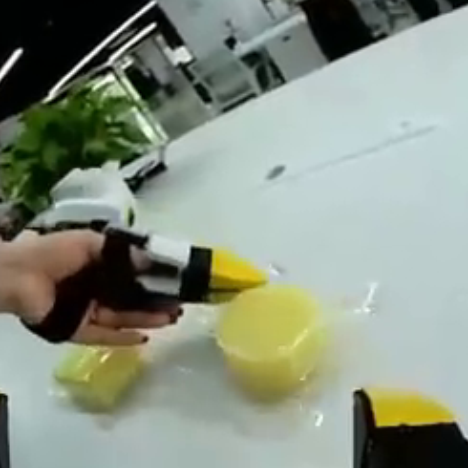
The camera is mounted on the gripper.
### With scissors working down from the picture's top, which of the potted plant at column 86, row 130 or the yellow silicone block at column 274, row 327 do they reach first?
The potted plant

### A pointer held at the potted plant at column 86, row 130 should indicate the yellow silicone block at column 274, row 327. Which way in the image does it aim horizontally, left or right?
Right

